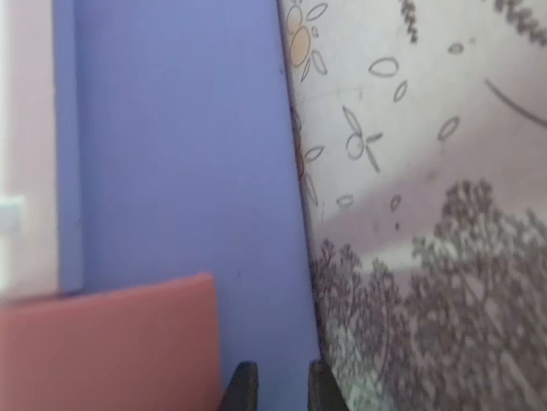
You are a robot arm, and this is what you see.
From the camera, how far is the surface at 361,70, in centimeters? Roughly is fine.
10 cm
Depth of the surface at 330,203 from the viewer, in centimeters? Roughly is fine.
12 cm
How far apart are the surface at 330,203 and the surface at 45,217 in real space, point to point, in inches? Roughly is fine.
3 in
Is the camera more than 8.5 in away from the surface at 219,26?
No
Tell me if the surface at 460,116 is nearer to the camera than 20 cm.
Yes
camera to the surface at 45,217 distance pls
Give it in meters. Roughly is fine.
0.08 m
